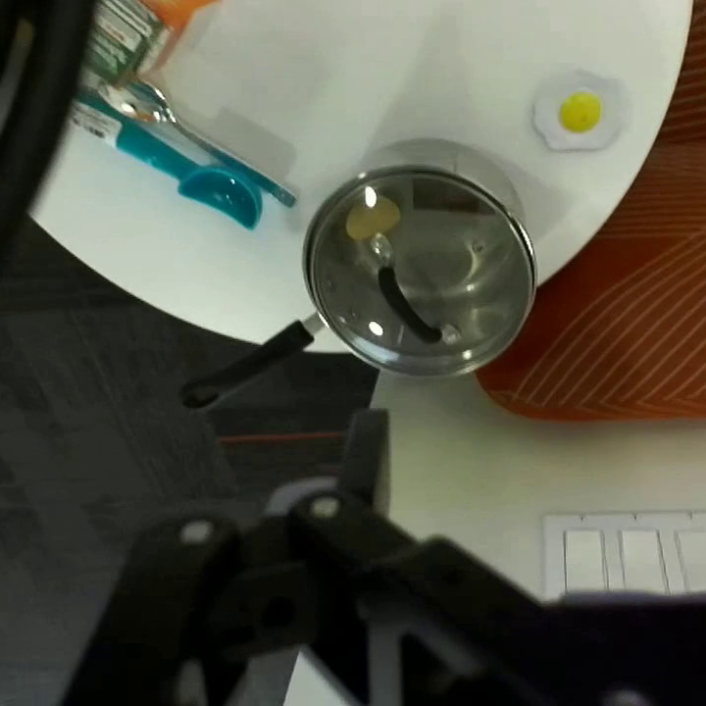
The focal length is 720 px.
Query: Between the toy egg at (580, 112) and the teal scoop at (225, 193), how far is it, in cm? Tell me briefly.
Result: I'd say 26.7cm.
Query: Can you estimate how wide the toy egg actually is, in cm? Tell me briefly.
Result: I'd estimate 6.1cm.
